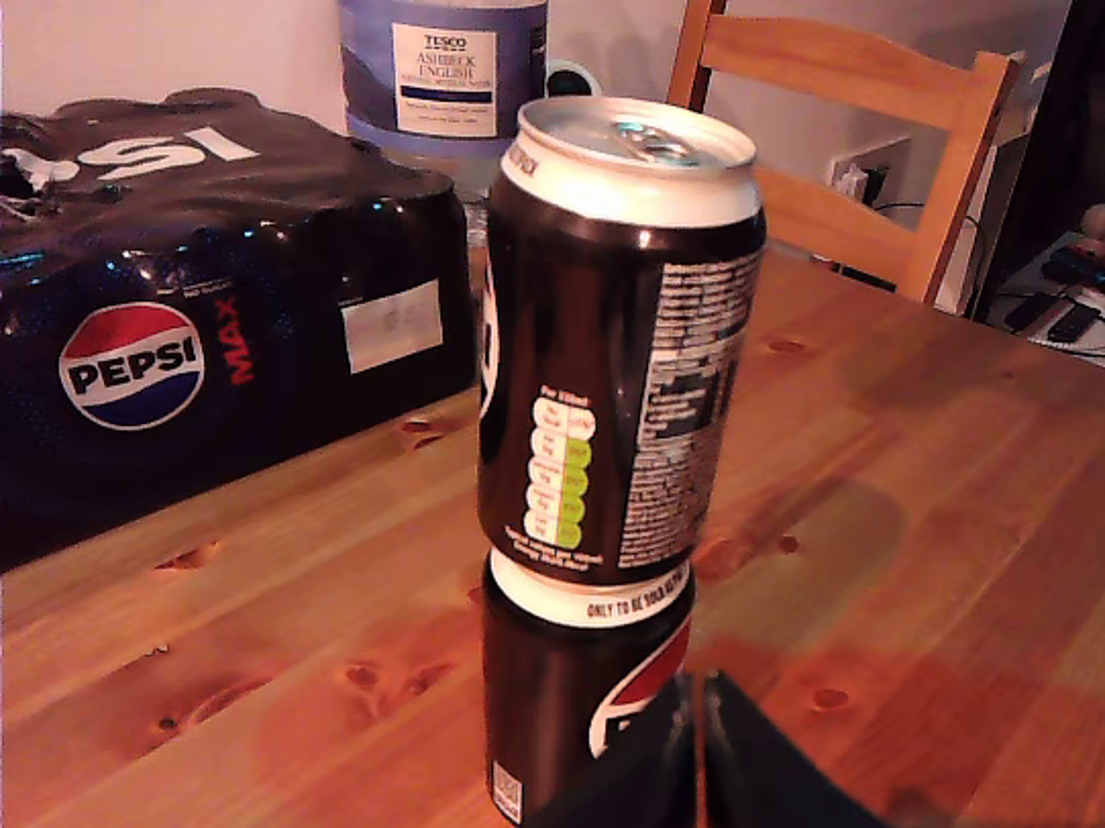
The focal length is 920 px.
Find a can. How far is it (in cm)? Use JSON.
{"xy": [626, 223], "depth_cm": 18.7}
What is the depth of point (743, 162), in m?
0.197
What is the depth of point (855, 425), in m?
0.570
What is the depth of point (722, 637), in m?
0.405
